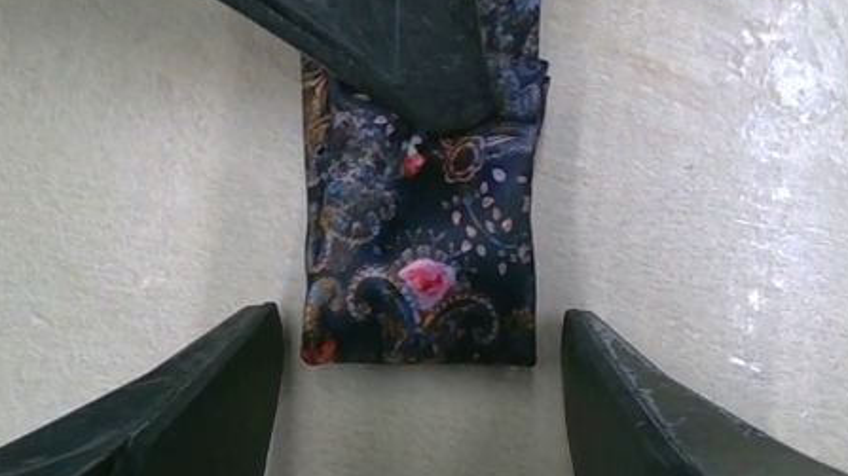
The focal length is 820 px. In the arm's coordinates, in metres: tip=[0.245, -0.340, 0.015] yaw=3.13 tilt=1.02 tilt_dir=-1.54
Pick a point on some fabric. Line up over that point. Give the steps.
Fabric: at (418, 256)
Going straight down, the gripper lands at: (419, 327)
Error right in the image ~ 0.001 m
Error up in the image ~ 0.011 m
Image right, in the arm's axes = (cos(yaw), sin(yaw)) = (cos(3.13), sin(3.13)) = (-1.000, 0.012)
Image up, in the arm's axes = (-sin(yaw), cos(yaw)) = (-0.012, -1.000)
Move = error right * image right + error up * image up = 0.001 * (-1.000, 0.012) + 0.011 * (-0.012, -1.000) = (-0.001, -0.011) m
Goal = tip + move = (0.245, -0.340) + (-0.001, -0.011) = (0.244, -0.351) m
Distance to move = sqrt((-0.001)**2 + (-0.011)**2) = 0.011 m
Already lined up (within 0.02 m)? 0.011 < 0.02, so yes
